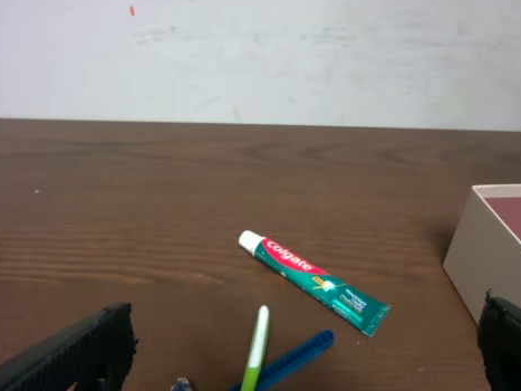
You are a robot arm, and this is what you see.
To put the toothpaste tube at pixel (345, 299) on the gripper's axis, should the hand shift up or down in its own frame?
The gripper should go down.

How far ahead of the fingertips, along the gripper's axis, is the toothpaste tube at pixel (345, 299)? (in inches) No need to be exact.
The toothpaste tube at pixel (345, 299): 6 inches.

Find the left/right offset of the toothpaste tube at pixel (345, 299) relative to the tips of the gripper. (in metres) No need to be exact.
Looks like 0.04 metres to the right.

